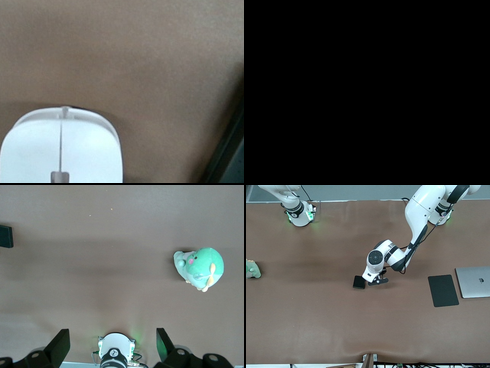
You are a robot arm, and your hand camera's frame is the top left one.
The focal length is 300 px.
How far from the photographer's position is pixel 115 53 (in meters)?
0.138

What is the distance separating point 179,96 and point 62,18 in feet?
0.215

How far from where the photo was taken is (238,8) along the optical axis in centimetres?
13.9

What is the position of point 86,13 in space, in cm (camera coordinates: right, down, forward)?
(-1.6, -3.5, 13.3)

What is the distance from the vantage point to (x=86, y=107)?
0.142 metres

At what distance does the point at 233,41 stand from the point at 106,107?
0.212ft

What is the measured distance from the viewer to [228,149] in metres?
0.145

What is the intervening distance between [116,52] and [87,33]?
0.016m

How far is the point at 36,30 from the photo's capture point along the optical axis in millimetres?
132

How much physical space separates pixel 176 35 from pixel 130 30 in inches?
0.81

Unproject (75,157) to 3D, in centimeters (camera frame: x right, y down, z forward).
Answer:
(-2.0, 2.9, 12.7)

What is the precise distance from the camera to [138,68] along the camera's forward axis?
140 mm

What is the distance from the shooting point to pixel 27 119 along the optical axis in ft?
0.410

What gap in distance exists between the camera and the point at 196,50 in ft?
0.462

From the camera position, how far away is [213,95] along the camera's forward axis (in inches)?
5.76

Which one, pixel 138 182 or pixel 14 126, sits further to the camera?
pixel 138 182

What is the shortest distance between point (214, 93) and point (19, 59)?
3.66 inches

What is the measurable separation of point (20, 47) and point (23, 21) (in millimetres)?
12

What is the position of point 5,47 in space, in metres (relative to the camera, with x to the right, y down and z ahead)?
(-0.054, -0.020, 0.133)

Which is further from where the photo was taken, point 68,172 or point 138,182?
point 138,182
